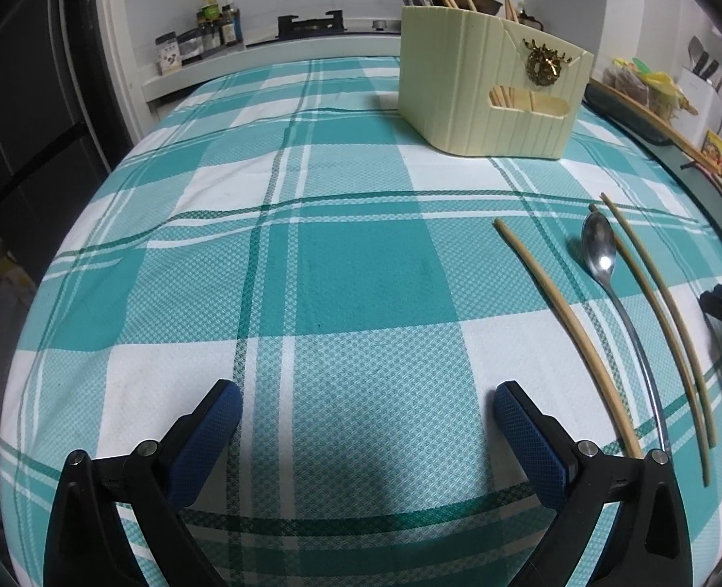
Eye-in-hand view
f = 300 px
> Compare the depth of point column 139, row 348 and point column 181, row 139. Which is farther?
point column 181, row 139
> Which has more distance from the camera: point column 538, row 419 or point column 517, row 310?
point column 517, row 310
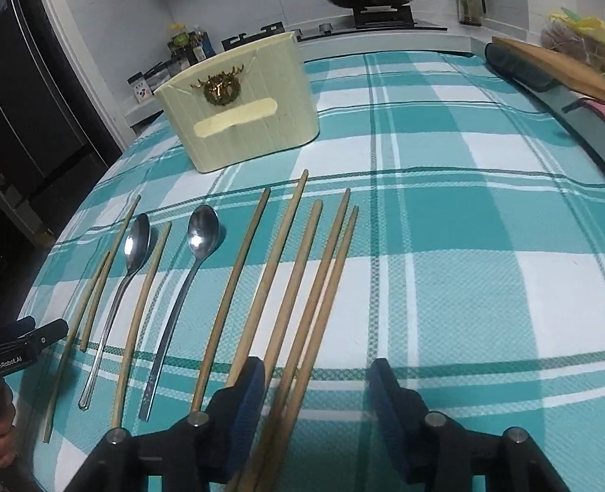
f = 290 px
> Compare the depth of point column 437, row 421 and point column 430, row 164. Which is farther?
point column 430, row 164
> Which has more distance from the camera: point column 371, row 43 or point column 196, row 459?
point column 371, row 43
